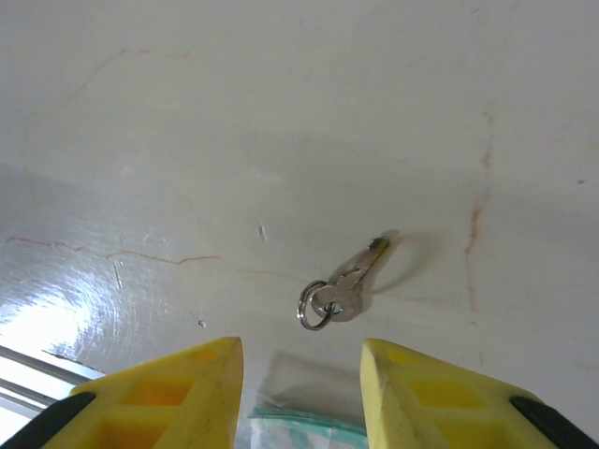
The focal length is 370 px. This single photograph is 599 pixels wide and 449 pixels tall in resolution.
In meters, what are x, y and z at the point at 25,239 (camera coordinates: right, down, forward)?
(-0.108, 0.007, 0.145)

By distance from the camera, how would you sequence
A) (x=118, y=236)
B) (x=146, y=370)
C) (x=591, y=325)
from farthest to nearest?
(x=118, y=236) → (x=591, y=325) → (x=146, y=370)

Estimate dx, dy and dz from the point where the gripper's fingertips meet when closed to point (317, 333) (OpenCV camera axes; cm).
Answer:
(0.6, 0.3, 3.1)

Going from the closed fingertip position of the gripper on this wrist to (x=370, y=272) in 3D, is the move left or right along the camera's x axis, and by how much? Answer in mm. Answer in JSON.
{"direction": "right", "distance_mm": 20}

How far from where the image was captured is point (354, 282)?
0.364 feet

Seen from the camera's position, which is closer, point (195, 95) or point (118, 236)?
point (195, 95)

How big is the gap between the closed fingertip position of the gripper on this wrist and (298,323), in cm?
3.1

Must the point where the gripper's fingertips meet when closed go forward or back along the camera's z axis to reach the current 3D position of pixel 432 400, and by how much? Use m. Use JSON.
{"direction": "back", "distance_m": 0.021}

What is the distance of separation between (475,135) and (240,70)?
0.060 m

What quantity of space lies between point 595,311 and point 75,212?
0.539ft

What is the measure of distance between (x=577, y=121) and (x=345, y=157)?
2.00 inches

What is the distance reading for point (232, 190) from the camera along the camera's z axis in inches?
4.30

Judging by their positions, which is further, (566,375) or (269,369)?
(269,369)

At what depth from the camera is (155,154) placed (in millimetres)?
111

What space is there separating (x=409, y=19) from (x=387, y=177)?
0.036m

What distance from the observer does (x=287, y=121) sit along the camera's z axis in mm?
95

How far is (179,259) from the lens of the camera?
12.7cm

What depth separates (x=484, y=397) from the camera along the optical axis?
6.4cm

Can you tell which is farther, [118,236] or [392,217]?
[118,236]

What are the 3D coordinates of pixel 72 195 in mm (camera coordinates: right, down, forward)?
(-79, -9, 128)

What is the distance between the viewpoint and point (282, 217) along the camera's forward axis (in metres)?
0.108

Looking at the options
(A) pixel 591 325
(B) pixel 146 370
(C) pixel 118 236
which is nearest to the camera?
(B) pixel 146 370

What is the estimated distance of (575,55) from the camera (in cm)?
7.3

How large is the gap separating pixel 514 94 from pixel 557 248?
40mm

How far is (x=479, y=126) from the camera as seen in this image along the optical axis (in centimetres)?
8.4

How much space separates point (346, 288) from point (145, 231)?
2.78 inches

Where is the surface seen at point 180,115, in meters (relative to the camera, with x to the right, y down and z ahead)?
(-0.033, -0.030, 0.103)
